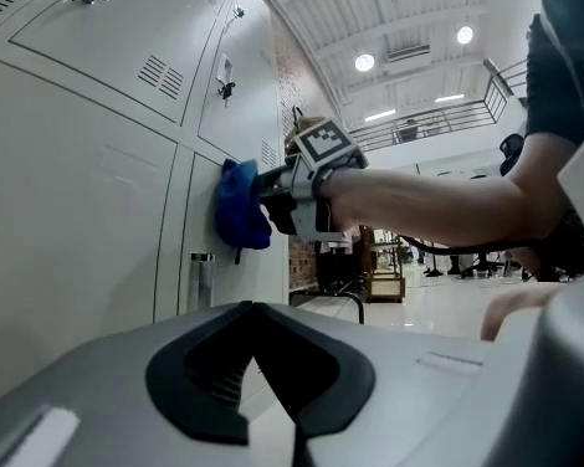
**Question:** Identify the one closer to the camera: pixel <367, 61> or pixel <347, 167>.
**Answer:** pixel <347, 167>

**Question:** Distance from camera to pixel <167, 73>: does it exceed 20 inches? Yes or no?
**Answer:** No.

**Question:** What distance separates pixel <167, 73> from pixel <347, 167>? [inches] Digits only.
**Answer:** 11.8

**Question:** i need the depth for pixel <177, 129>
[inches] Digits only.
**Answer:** 8.1

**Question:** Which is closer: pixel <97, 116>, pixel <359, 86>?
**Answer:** pixel <97, 116>

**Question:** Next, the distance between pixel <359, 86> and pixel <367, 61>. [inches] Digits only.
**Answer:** 21.4

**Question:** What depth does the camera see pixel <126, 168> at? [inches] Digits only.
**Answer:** 5.7

